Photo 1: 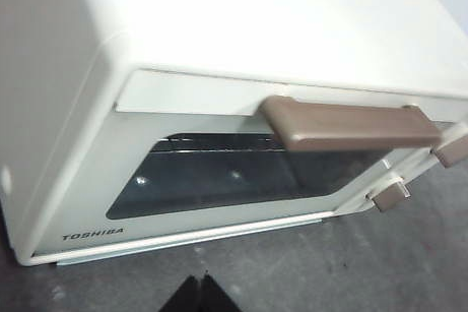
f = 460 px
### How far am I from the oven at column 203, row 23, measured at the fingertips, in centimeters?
Roughly 11.7 cm.

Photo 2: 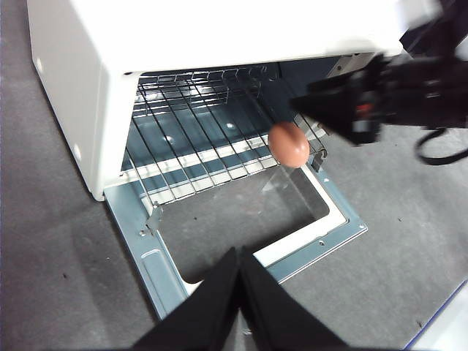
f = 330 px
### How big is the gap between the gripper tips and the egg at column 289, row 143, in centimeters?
Roughly 27.6 cm.

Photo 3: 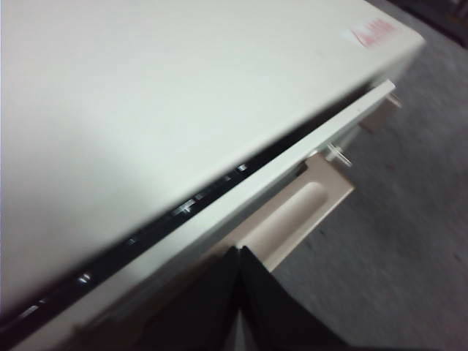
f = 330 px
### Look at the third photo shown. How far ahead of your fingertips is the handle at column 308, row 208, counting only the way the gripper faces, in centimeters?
Roughly 2.1 cm.

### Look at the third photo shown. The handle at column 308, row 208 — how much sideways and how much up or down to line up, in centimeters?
2.8 cm to the right / 0.9 cm up.

